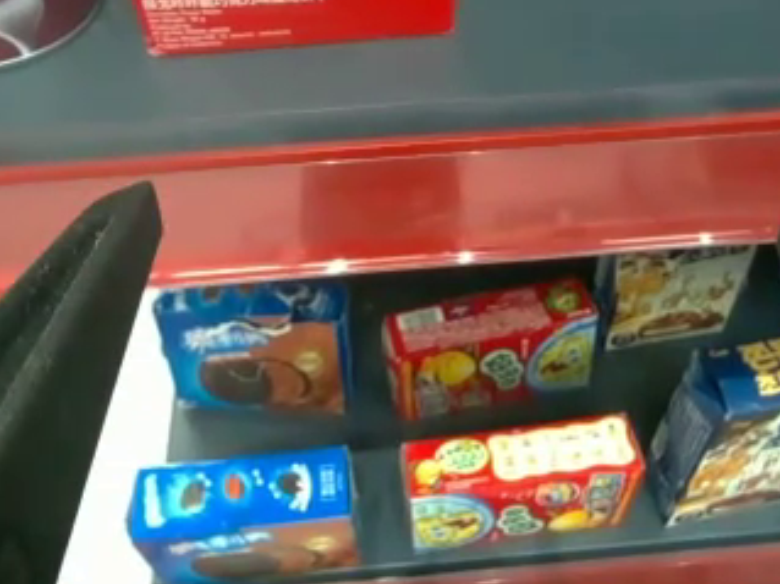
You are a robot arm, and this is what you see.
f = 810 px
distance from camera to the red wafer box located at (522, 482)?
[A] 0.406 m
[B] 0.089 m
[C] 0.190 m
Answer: A
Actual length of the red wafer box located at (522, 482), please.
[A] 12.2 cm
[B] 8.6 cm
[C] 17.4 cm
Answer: A
